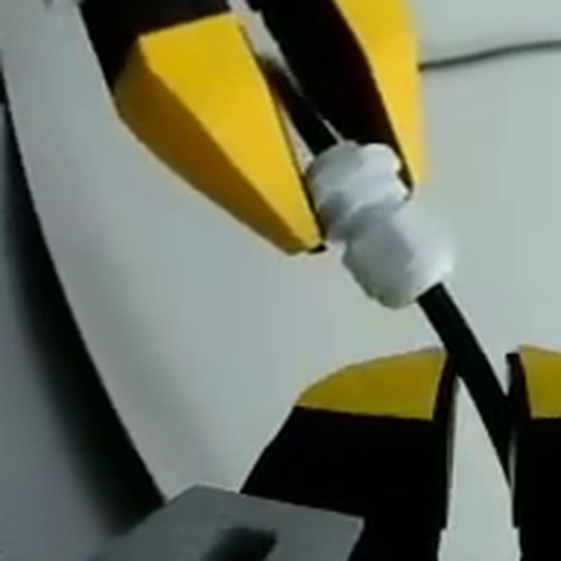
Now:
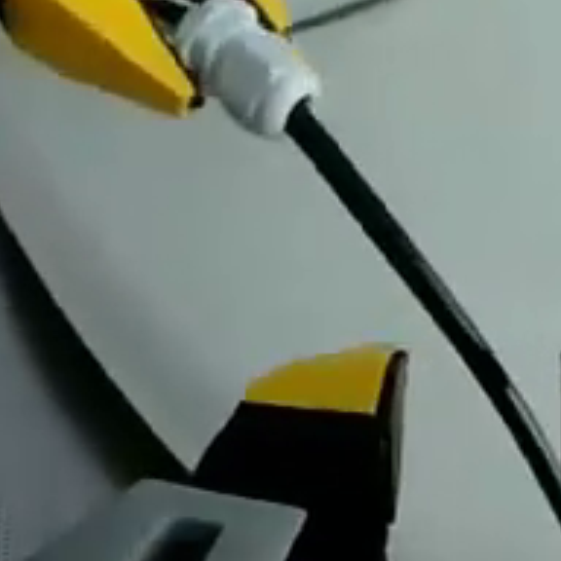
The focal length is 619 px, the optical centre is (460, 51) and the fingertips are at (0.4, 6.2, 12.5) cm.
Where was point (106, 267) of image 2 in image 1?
[126, 290]
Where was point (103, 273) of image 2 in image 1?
[122, 294]
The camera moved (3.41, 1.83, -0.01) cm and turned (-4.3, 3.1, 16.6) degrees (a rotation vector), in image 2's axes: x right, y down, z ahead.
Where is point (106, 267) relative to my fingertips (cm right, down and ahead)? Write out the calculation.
Same point in image 1: (126, 290)
Lens distortion: too large to triangulate
Depth by eye ≈ 26.1 cm
Right of the camera ≈ -17.8 cm
Down from the camera ≈ 10.9 cm
Offset = (right, down, depth) − fingertips = (-17.8, 10.9, 26.1) − (0.4, 6.2, 12.5) = (-18.2, 4.7, 13.6) cm
Between the fingers? no
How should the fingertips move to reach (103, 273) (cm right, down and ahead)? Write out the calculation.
Same point in image 1: (122, 294)
Lens distortion: too large to triangulate
Depth by eye ≈ 25.8 cm
Right of the camera ≈ -17.9 cm
Down from the camera ≈ 11.1 cm
Offset = (right, down, depth) − fingertips = (-17.9, 11.1, 25.8) − (0.4, 6.2, 12.5) = (-18.3, 4.9, 13.3) cm
Between the fingers? no
